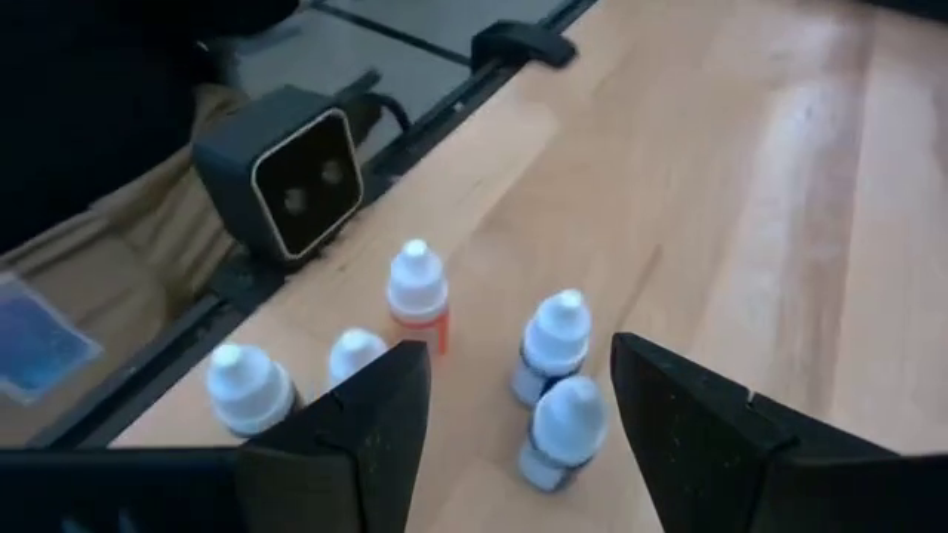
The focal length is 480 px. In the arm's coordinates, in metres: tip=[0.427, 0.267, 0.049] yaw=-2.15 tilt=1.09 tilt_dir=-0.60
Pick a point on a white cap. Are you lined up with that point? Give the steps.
White cap: at (248, 382)
Where the gripper would land if lowered vertically: (505, 439)
Gap right in the picture ≈ -0.062 m
Gap up in the picture ≈ -0.006 m (measured in the arm's xy plane; from this camera angle, the point appears above the landing spot)
Picture right, in the arm's axes = (cos(yaw), sin(yaw)) = (cos(-2.15), sin(-2.15)) = (-0.547, -0.837)
Picture up, in the arm's axes = (-sin(yaw), cos(yaw)) = (0.837, -0.547)
Move = gap right * picture right + gap up * picture up = -0.062 * (-0.547, -0.837) + (-0.006) * (0.837, -0.547) = (0.029, 0.055) m
Goal = tip + move = (0.427, 0.267) + (0.029, 0.055) = (0.456, 0.322) m
Distance to move = sqrt(0.029^2 + 0.055^2) = 0.062 m
Lined up (within 0.02 m)? 0.062 >= 0.02, so no
